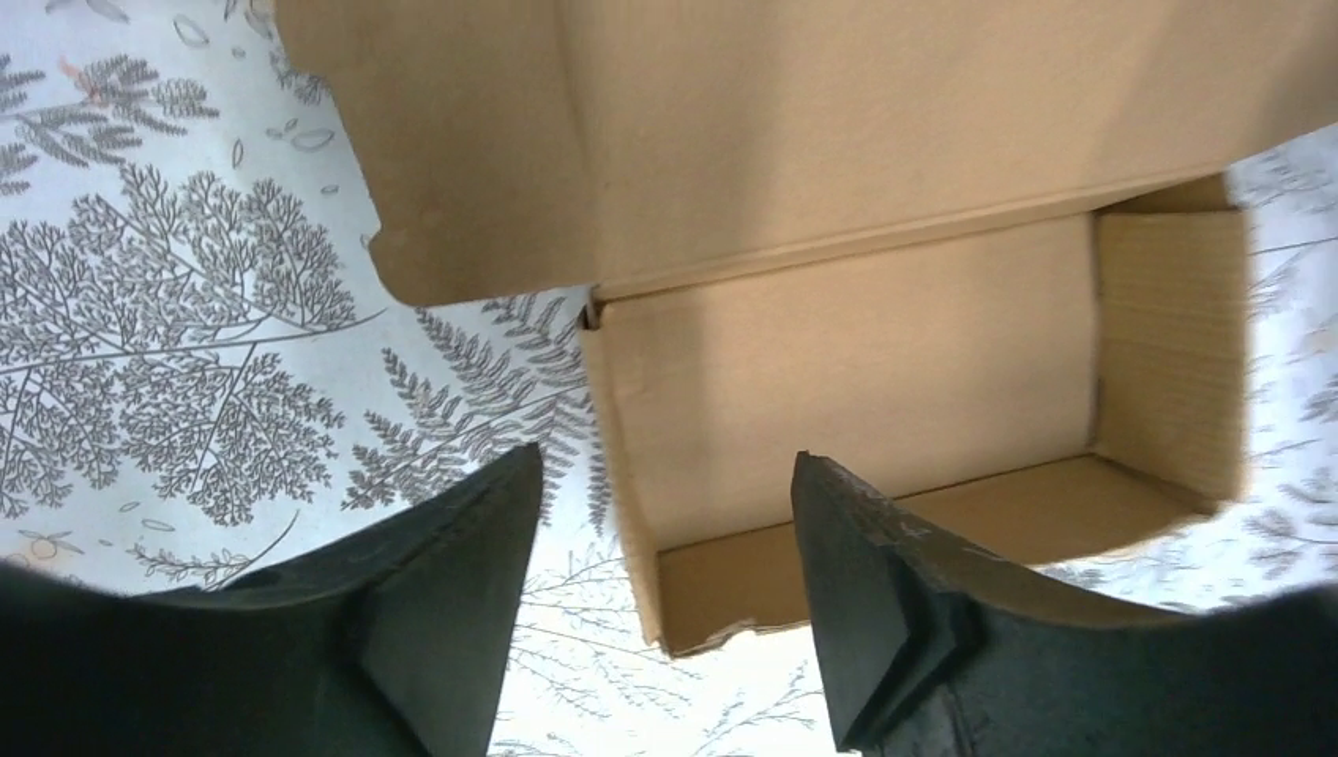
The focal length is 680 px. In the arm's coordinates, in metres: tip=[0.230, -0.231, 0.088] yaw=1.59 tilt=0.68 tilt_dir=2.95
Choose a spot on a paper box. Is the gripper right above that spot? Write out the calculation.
Paper box: at (884, 393)
Spot straight below the gripper: (627, 397)
Offset right in the image: about 0.088 m
Offset up in the image: about -0.002 m
Image right, in the arm's axes = (cos(yaw), sin(yaw)) = (cos(1.59), sin(1.59)) = (-0.019, 1.000)
Image up, in the arm's axes = (-sin(yaw), cos(yaw)) = (-1.000, -0.019)
Move = offset right * image right + offset up * image up = 0.088 * (-0.019, 1.000) + (-0.002) * (-1.000, -0.019) = (0.000, 0.088) m
New position = tip + move = (0.230, -0.231) + (0.000, 0.088) = (0.230, -0.143) m
Length of the move = sqrt(0.000^2 + 0.088^2) = 0.088 m
Lined up (within 0.02 m)? 0.088 >= 0.02, so no
